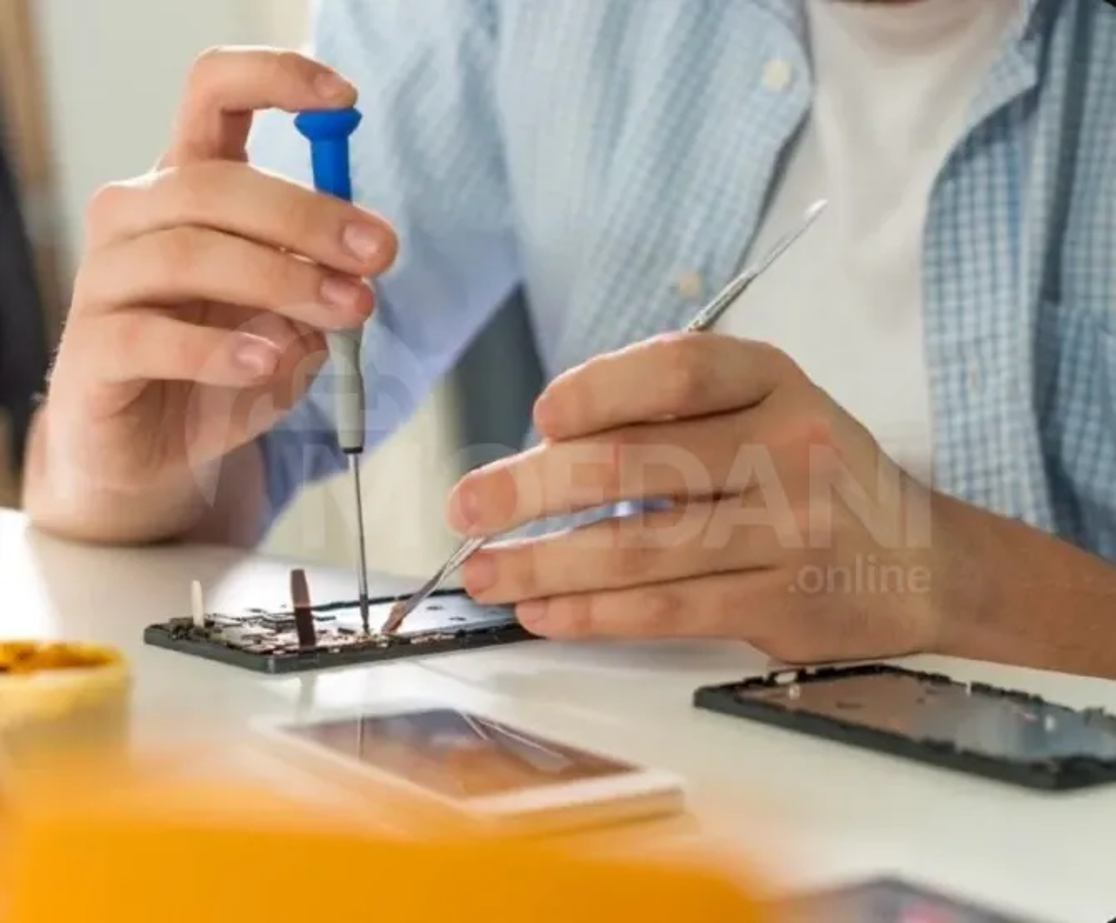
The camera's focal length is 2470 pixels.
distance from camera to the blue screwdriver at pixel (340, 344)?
79 centimetres
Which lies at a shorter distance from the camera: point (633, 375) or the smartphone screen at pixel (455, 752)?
The smartphone screen at pixel (455, 752)
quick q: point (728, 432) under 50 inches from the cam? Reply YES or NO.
YES
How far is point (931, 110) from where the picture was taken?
96 centimetres
